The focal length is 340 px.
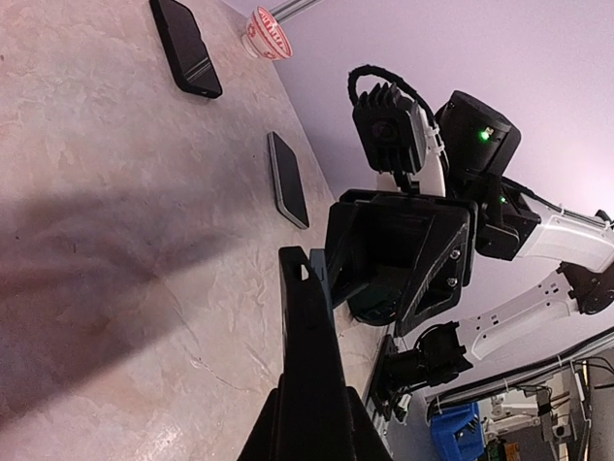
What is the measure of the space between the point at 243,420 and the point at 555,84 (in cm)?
80.1

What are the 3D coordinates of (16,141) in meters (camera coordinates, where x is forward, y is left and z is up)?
(0.143, 0.169, 0.052)

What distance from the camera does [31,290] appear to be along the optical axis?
13.2 cm

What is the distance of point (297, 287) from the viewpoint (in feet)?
0.367

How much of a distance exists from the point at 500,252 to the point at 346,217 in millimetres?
171

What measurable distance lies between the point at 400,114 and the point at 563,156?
2.094 feet

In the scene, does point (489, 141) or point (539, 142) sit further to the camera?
point (539, 142)

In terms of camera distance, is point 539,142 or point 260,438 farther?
point 539,142

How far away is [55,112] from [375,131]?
0.682 ft

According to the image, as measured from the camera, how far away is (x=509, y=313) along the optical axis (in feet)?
1.552

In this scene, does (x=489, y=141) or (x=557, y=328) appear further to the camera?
(x=557, y=328)

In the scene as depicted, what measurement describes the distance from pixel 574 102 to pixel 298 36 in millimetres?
646

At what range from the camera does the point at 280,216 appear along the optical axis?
16.86 inches

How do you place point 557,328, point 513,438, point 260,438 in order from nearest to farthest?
point 260,438 → point 557,328 → point 513,438

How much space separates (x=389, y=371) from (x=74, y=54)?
59.4cm

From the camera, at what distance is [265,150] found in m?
0.461

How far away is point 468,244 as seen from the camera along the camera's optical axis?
206 mm

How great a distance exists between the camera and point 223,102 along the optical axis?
400 millimetres

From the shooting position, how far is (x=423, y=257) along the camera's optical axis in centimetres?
18.2

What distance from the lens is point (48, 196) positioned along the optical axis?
157 mm

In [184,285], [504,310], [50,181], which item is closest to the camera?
[50,181]

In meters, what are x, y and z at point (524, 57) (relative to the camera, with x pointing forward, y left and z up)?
(0.563, -0.462, 0.368)

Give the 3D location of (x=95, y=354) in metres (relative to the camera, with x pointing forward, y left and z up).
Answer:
(0.153, 0.115, -0.067)
